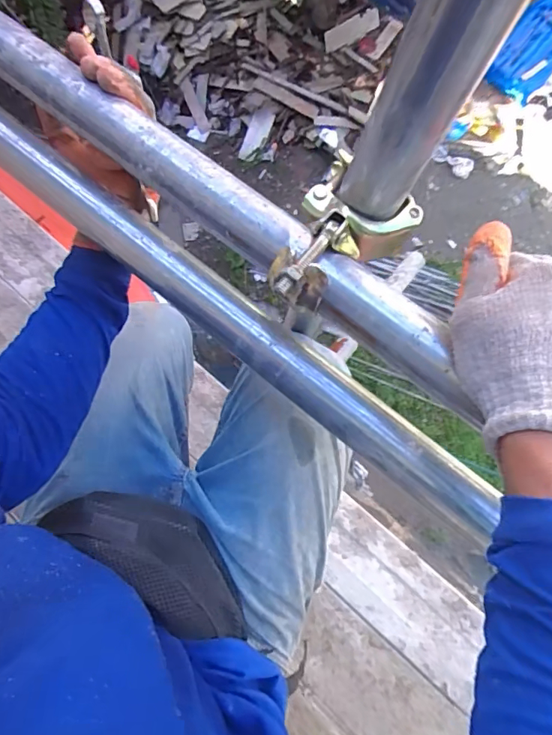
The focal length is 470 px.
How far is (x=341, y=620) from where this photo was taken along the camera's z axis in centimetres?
83.9

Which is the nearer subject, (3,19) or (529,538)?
(529,538)

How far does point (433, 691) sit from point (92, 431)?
73.4cm

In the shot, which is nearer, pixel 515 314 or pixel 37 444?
pixel 515 314

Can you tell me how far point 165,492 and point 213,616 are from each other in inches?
6.66

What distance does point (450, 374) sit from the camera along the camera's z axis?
1.102 feet

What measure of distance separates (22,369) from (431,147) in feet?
1.254

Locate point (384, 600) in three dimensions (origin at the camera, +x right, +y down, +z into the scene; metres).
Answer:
(0.193, 0.424, 0.857)

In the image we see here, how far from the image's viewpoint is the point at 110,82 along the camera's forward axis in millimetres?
384

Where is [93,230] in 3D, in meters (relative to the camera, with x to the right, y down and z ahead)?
(-0.169, -0.125, 0.424)

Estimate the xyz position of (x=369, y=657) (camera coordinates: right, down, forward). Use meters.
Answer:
(0.161, 0.511, 0.824)

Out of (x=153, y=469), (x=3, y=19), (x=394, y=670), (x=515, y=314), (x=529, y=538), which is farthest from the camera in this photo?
(x=394, y=670)

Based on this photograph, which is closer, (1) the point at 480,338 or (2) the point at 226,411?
(1) the point at 480,338

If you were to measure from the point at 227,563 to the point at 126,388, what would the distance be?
24.7cm

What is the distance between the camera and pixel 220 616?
1.379 feet

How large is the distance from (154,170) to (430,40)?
0.718ft

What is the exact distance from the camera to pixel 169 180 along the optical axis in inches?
14.73

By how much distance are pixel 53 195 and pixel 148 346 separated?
0.760ft

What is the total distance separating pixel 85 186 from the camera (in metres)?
0.428

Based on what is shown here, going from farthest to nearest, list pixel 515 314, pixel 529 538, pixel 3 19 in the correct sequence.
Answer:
pixel 3 19 → pixel 515 314 → pixel 529 538

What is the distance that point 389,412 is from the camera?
0.393 meters

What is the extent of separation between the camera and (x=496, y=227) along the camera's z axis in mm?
335

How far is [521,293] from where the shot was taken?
30.4 cm
